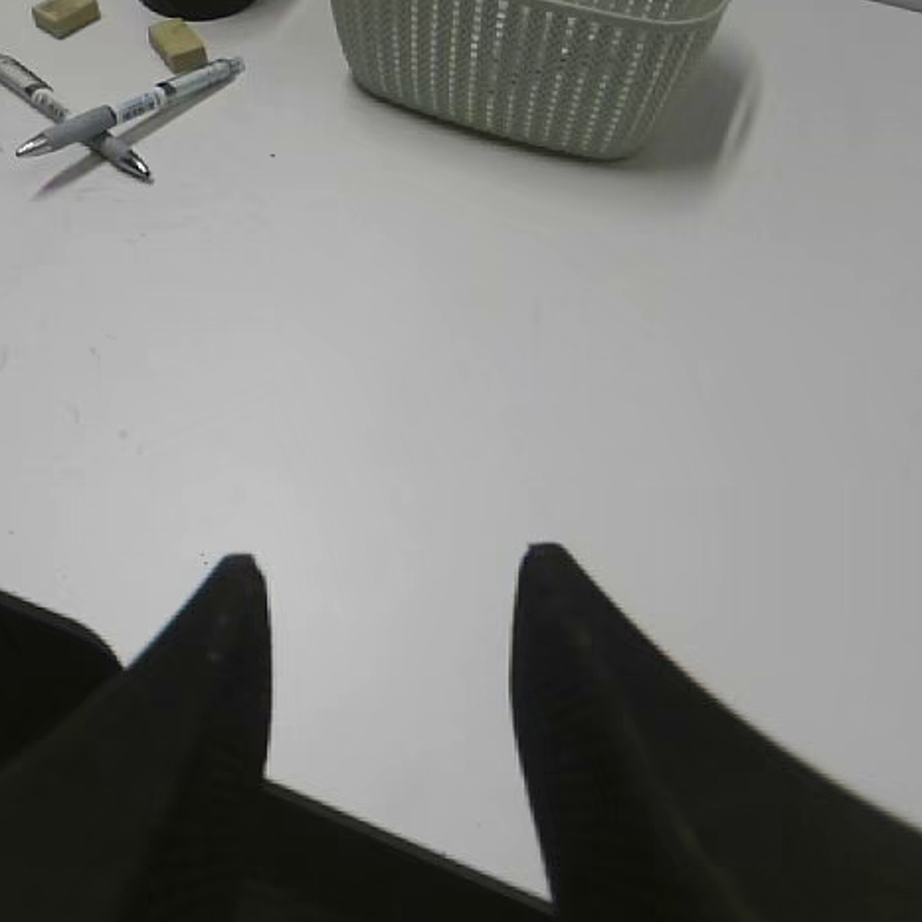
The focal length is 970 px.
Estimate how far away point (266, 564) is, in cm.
37.5
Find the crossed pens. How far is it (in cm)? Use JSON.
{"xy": [105, 121], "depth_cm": 49.7}
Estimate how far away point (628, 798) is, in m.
0.073
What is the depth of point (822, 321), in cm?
46.0
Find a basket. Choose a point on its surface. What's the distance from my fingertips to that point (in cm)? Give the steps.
Where the fingertips would meet: at (396, 622), depth ≈ 12.1 cm
Basket: at (531, 52), depth ≈ 47.3 cm
Forward = object depth − fingertip depth = 47.3 − 12.1 = 35.2 cm
Right of the fingertips ≈ 6.2 cm
Down from the fingertips ≈ -20.3 cm
Total distance = √(forward² + right² + down²) = √(35.2² + 6.2² + (-20.3)²) = 41.1 cm
